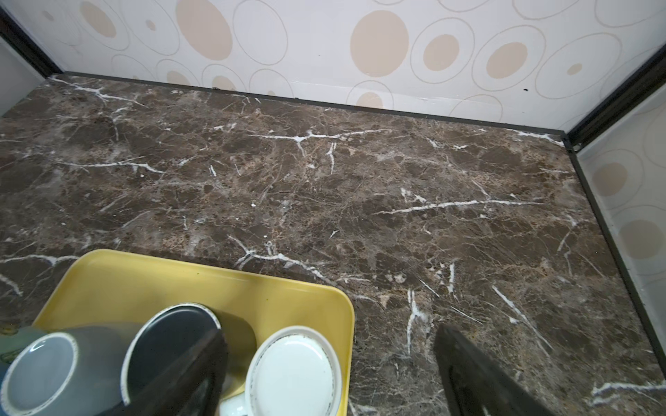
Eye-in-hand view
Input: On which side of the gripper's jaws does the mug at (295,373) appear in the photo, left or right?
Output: left
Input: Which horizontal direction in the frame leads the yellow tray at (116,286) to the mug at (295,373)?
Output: right
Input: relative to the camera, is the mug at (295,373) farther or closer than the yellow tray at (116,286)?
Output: closer
